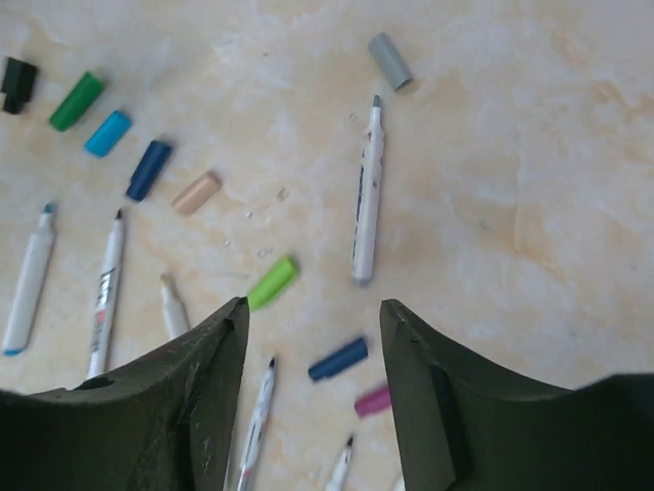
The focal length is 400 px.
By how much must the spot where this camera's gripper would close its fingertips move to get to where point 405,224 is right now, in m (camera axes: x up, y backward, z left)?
(0.035, -0.095, -0.051)

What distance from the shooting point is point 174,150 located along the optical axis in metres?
0.25

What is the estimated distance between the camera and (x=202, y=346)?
9.5 centimetres

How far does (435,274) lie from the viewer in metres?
0.25

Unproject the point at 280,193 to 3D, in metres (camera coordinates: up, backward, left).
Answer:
(0.034, -0.249, 0.029)

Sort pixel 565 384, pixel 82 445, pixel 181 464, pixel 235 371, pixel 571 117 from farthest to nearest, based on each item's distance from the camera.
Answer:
pixel 565 384, pixel 571 117, pixel 235 371, pixel 181 464, pixel 82 445

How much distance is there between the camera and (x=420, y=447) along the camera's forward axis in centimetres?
9.5

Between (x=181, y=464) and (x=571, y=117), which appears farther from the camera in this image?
(x=571, y=117)

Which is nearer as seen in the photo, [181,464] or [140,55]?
[181,464]

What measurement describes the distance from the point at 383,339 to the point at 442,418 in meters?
0.07

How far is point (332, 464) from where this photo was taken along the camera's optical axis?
0.27m

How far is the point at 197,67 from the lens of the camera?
24.2 centimetres

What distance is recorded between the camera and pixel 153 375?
0.250 ft

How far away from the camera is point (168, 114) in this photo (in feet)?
0.81

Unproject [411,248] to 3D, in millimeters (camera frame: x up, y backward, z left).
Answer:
(1, -246, -52)

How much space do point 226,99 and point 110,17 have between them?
0.09 meters

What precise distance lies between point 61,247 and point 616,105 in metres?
0.35

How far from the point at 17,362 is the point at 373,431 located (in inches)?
10.14

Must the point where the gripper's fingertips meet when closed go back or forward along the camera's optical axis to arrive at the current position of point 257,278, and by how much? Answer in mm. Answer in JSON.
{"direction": "forward", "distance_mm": 109}

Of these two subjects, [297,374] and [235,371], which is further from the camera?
[297,374]

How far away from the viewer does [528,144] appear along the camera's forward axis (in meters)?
0.23

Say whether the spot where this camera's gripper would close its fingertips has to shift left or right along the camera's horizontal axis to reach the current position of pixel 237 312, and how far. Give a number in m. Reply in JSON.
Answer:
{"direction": "left", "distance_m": 0.024}

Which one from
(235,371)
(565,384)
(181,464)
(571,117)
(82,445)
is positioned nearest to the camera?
(82,445)

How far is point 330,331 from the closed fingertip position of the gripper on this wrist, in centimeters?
11.4

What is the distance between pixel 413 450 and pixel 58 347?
27.7 centimetres

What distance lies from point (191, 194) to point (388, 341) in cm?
16.7

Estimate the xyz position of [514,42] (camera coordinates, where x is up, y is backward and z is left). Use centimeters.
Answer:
(11.6, -22.3, -10.6)
